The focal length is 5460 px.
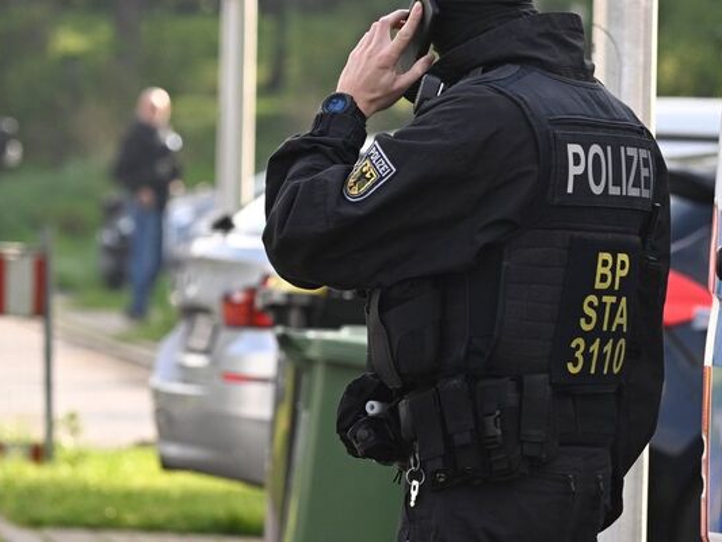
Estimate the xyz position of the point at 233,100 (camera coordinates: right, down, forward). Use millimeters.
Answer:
(-561, -749, 24031)

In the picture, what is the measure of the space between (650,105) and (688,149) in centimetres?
346

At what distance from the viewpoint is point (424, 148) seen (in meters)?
8.29

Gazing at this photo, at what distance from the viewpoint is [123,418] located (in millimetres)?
27905

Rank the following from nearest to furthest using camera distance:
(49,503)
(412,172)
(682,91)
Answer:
1. (412,172)
2. (49,503)
3. (682,91)

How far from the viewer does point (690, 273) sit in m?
14.1

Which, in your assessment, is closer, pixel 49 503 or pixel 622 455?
pixel 622 455

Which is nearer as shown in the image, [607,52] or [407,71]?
[407,71]

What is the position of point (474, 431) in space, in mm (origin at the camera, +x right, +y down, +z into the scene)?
(175, 247, 8406)

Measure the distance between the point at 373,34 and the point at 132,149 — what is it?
103 feet

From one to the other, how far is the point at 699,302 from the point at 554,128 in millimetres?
5350

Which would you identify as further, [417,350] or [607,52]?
[607,52]

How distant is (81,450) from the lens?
72.1 feet

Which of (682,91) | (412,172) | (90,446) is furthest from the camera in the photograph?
(682,91)

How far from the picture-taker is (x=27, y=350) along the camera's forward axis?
32.7 meters

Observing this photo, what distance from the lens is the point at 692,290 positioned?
13883 millimetres

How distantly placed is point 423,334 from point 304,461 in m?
3.16

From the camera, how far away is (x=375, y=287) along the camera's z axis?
8.53m

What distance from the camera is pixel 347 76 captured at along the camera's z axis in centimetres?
880

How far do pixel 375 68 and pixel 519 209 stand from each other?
468 mm

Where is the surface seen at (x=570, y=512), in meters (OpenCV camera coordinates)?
(0.33, 0.38, 8.58)

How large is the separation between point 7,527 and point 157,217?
22.9m

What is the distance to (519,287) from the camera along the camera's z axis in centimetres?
844
